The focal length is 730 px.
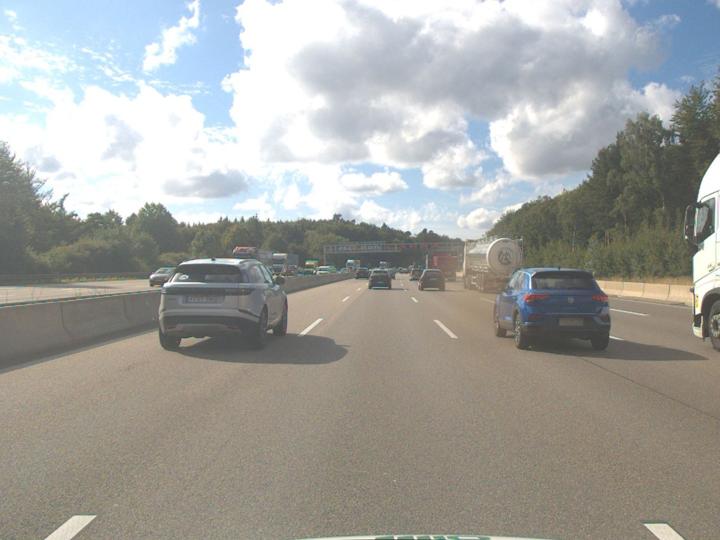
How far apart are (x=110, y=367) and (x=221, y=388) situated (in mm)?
2915

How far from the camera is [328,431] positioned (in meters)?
6.89

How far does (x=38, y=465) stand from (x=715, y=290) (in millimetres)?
12461

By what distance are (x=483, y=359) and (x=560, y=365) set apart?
130cm

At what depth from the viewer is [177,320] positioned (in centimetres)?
1142

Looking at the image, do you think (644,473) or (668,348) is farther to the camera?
(668,348)

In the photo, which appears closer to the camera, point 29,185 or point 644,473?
point 644,473

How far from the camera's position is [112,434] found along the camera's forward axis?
22.1 ft

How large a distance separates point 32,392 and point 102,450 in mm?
3487

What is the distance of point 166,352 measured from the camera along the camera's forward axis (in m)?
13.4

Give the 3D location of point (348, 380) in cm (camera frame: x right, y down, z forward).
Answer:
(-15, 145, 999)

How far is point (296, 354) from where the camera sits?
13.0m

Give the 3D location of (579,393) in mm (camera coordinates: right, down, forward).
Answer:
(2745, 1470, 8964)

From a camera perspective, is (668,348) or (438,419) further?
(668,348)

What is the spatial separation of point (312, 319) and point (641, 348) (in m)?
10.4

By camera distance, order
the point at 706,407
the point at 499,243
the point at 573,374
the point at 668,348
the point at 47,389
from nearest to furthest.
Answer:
the point at 706,407
the point at 47,389
the point at 573,374
the point at 668,348
the point at 499,243

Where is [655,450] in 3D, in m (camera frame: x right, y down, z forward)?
(2.53, 1.47, 6.10)

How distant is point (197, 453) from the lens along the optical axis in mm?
6111

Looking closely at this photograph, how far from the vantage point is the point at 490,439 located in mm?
6574

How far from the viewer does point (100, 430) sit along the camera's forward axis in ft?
22.6

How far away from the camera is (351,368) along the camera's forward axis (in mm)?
11193

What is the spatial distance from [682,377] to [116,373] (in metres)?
8.18

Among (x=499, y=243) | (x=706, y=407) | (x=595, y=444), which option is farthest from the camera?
(x=499, y=243)
